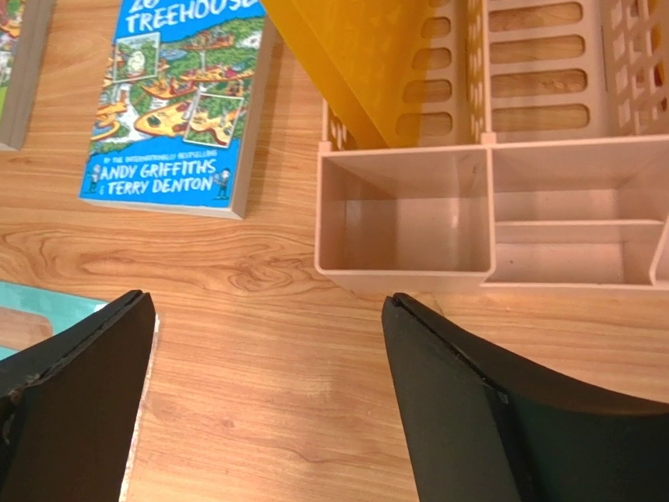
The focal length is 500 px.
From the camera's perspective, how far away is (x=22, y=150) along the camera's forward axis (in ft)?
1.31

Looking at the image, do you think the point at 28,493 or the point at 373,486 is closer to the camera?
the point at 28,493

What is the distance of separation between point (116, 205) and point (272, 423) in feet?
0.65

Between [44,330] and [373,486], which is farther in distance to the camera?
[44,330]

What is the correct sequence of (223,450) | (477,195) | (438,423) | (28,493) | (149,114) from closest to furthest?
(28,493) < (438,423) < (477,195) < (223,450) < (149,114)

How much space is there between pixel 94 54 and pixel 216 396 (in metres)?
0.30

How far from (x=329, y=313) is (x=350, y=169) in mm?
103

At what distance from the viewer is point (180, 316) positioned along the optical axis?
13.85 inches

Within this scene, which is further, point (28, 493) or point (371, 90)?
point (371, 90)

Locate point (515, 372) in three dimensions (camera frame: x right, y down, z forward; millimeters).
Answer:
(30, 20, 89)

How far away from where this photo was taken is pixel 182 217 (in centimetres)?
36.4

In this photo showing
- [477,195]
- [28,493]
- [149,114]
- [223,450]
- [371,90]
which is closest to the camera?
[28,493]

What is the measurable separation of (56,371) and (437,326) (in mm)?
77

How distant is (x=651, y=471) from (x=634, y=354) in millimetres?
291

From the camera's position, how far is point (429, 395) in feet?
0.35

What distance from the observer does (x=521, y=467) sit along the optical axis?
7.0cm

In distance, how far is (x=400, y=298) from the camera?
5.34 inches

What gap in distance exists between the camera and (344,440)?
321 millimetres

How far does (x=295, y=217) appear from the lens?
351 mm

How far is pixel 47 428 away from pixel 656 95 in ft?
0.98

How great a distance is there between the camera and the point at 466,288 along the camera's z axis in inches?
11.84

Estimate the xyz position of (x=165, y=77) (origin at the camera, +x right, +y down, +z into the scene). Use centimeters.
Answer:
(-12.7, -13.1, 36.2)

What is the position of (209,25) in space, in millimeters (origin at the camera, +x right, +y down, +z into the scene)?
(-93, -169, 362)
